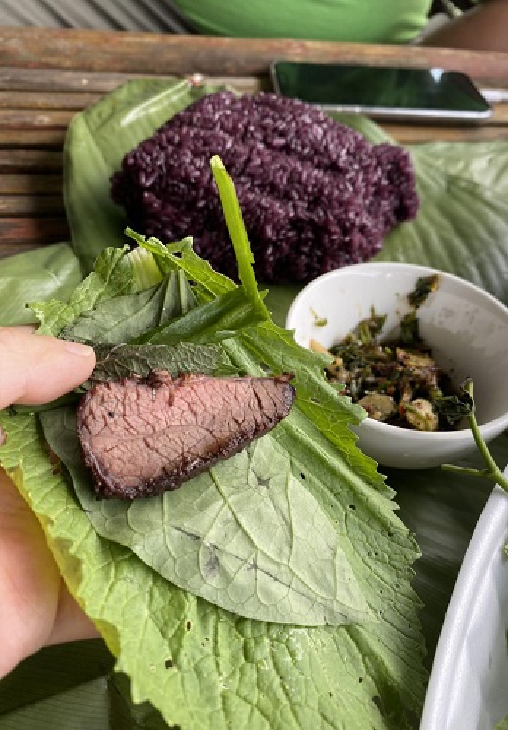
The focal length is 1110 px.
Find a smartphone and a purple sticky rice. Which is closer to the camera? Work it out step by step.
Smartphone: at (384, 91), depth ≈ 71.0 cm
Purple sticky rice: at (272, 181), depth ≈ 59.5 cm
Depths: 59.5 < 71.0
Closer to the camera: purple sticky rice
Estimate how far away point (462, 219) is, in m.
0.651
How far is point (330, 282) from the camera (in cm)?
55.6
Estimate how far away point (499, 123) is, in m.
0.736
